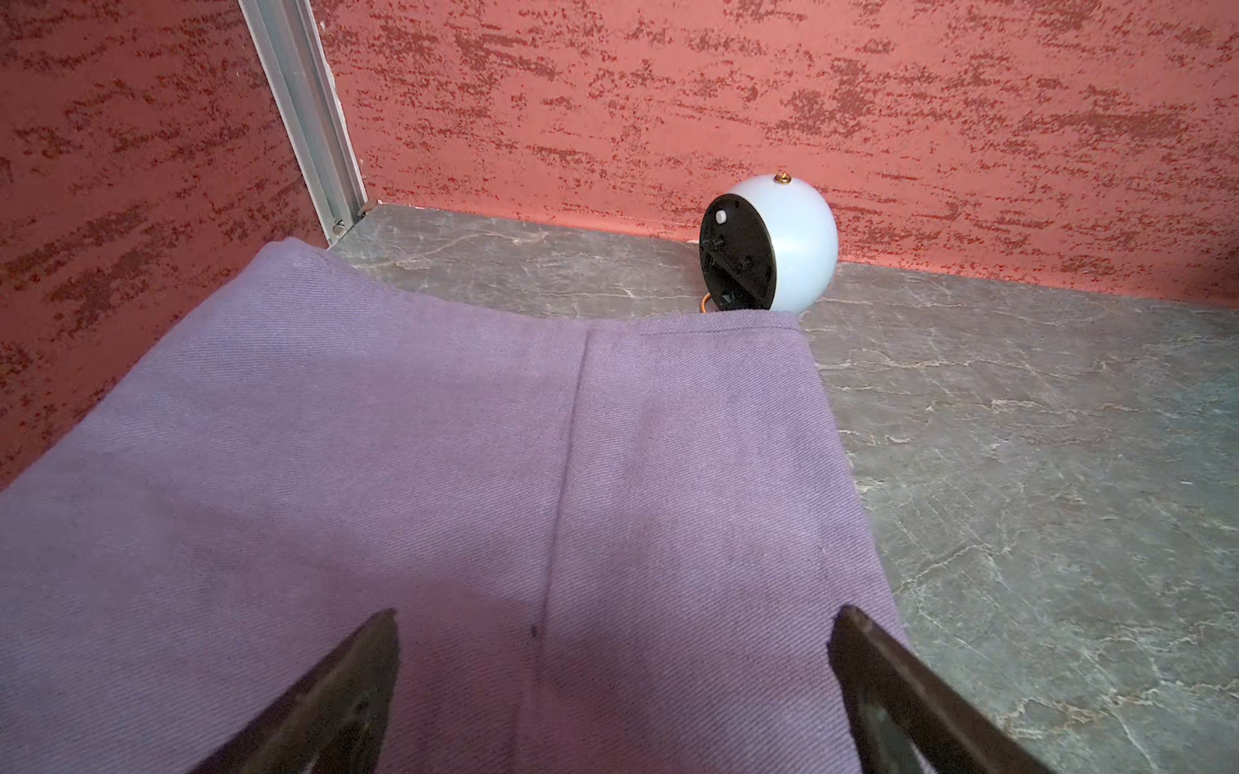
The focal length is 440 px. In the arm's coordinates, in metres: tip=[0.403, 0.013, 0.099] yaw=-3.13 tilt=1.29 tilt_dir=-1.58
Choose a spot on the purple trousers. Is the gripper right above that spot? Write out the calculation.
Purple trousers: pixel (402, 469)
Going straight down, the gripper lands at: (592, 722)
Offset right in the image ≈ -0.092 m
Offset up in the image ≈ 0.090 m
Image right, in the arm's axes = (cos(yaw), sin(yaw)) = (cos(-3.13), sin(-3.13)) = (-1.000, -0.012)
Image up, in the arm's axes = (-sin(yaw), cos(yaw)) = (0.012, -1.000)
Move = offset right · image right + offset up · image up = -0.092 · (-1.000, -0.012) + 0.090 · (0.012, -1.000) = (0.093, -0.089) m
New position = tip + move = (0.403, 0.013) + (0.093, -0.089) = (0.496, -0.076) m
Length of the move = √(0.093² + (-0.089)²) = 0.129 m
Lined up (within 0.02 m)? 0.129 ≥ 0.02, so no
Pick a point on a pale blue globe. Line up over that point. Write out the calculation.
Pale blue globe: pixel (797, 228)
Going straight down, the gripper lands at: (592, 722)
Offset right in the image ≈ 0.107 m
Offset up in the image ≈ 0.204 m
Image right, in the arm's axes = (cos(yaw), sin(yaw)) = (cos(-3.13), sin(-3.13)) = (-1.000, -0.012)
Image up, in the arm's axes = (-sin(yaw), cos(yaw)) = (0.012, -1.000)
Move = offset right · image right + offset up · image up = 0.107 · (-1.000, -0.012) + 0.204 · (0.012, -1.000) = (-0.105, -0.205) m
New position = tip + move = (0.403, 0.013) + (-0.105, -0.205) = (0.298, -0.192) m
Length of the move = √((-0.105)² + (-0.205)²) = 0.230 m
Lined up before the move (within 0.02 m)? 0.230 ≥ 0.02, so no
